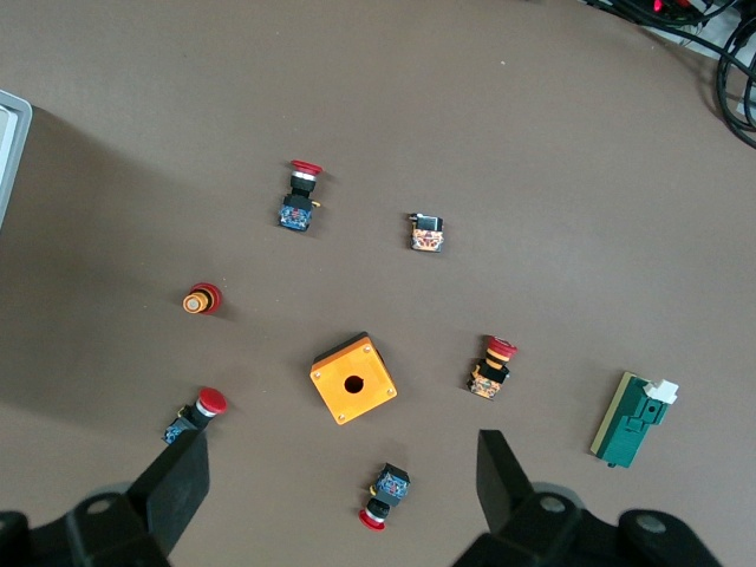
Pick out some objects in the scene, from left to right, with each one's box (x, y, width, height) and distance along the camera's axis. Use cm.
1. small toy figure: [163, 387, 64, 57]; 55.4 cm
2. small toy figure: [183, 282, 39, 32]; 53.3 cm
3. small toy figure: [279, 161, 43, 71]; 53.3 cm
4. yellow cube: [309, 333, 88, 92]; 53.9 cm
5. small toy figure: [359, 463, 51, 67]; 58.5 cm
6. small toy figure: [409, 213, 35, 40]; 54.7 cm
7. small toy figure: [468, 337, 49, 62]; 57.5 cm
8. small toy figure: [591, 372, 87, 96]; 58.4 cm

